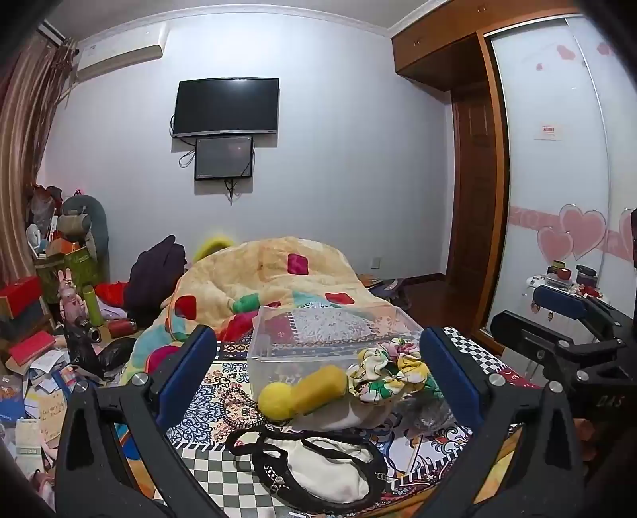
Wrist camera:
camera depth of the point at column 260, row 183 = 64.2 in
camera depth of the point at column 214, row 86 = 49.9 in
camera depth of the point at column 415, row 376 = 8.2 in
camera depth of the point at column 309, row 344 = 17.1 in
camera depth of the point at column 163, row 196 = 55.7 in
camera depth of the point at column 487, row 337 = 46.4 in
